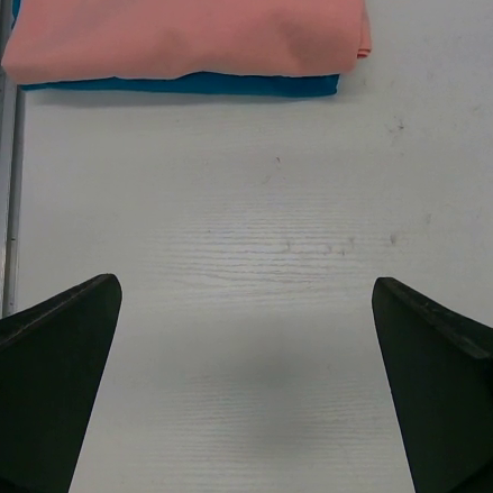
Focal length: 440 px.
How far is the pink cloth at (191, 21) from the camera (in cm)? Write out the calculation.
Physical size ≈ 23.5 cm
Opposite edges: (17, 21), (367, 21)
Apparent size = 367 − 17 = 350 px
Distance from the camera = focal length × physical size / apparent size = 440 × 23.5 / 350 = 29.5 cm
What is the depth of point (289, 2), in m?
0.26
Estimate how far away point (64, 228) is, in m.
0.33
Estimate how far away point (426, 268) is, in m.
0.31
